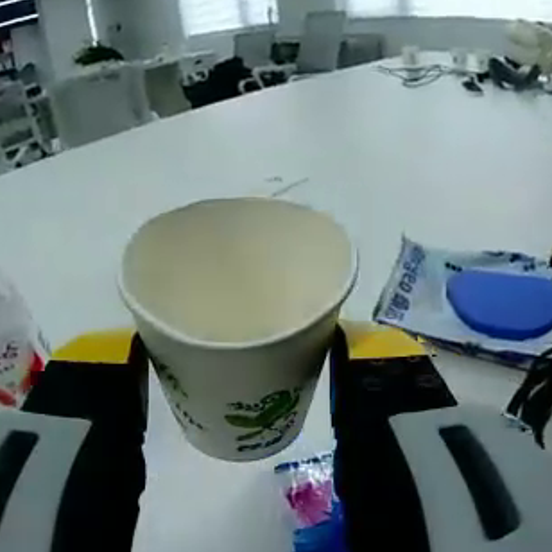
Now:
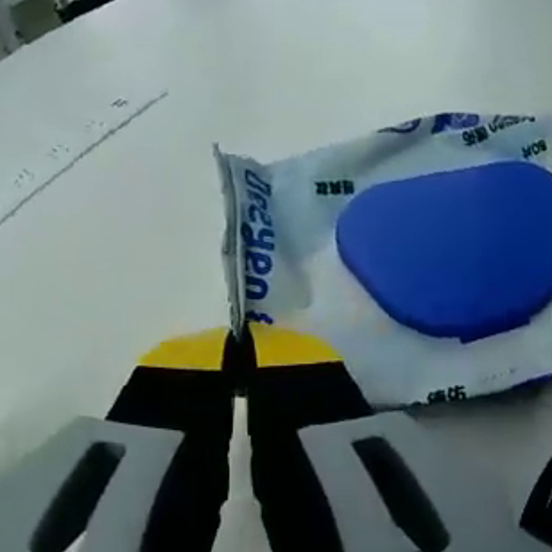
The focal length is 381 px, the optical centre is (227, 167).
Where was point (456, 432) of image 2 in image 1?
[466, 363]
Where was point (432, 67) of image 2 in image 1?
[492, 181]
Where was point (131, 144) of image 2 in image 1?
hidden
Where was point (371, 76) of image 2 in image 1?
[449, 184]
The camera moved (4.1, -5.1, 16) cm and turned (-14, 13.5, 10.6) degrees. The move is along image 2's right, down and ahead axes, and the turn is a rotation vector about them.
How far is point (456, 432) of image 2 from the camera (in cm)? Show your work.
In image 1: (466, 363)
Lens distortion: too large to triangulate
Depth ≈ 10.2 cm
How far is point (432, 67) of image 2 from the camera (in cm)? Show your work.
In image 1: (492, 181)
Lens distortion: too large to triangulate
Depth ≈ 32.2 cm
